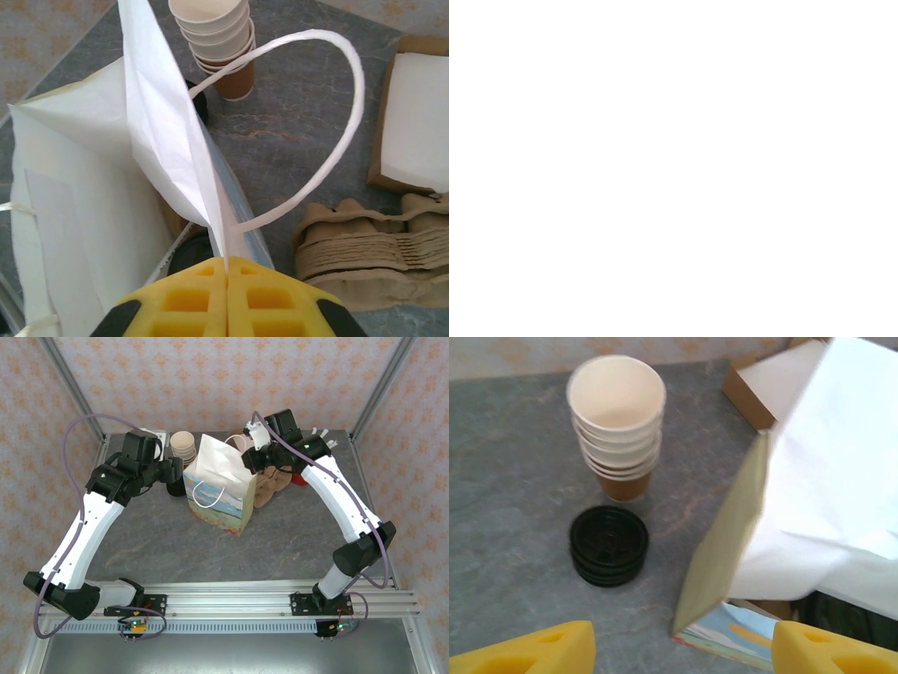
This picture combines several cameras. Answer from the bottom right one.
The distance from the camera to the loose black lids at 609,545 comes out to 0.383 meters.
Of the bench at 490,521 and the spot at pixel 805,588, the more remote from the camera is the bench at 490,521.
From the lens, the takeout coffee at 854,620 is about 0.287 meters away.
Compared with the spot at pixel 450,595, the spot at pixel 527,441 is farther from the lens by 0.096 meters.
